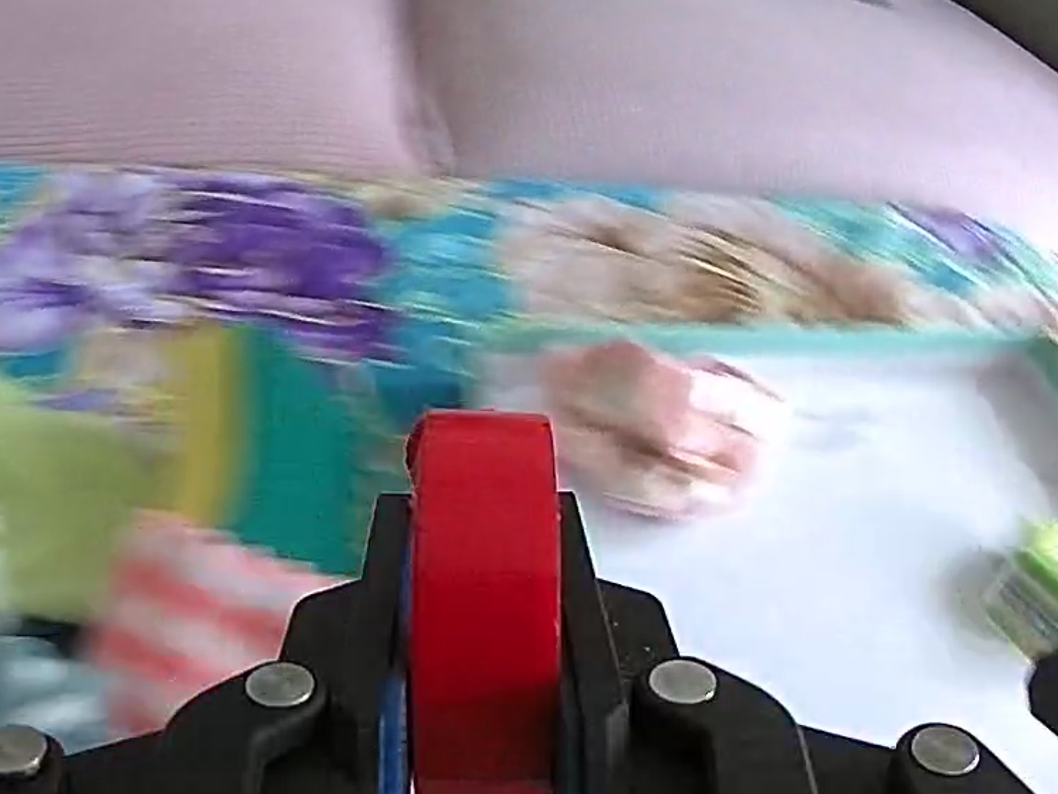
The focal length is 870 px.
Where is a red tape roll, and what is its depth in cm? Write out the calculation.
Location: (487, 521)
Opposite edges: (410, 620), (559, 620)
Size in pixels = 559 - 410 = 149 px
Physical size ≈ 1.6 cm
Depth = focal length · physical size / size in pixels = 870 · 1.6 / 149 = 9.3 cm
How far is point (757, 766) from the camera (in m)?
0.064
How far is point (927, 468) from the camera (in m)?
0.321
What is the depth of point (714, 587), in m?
0.274
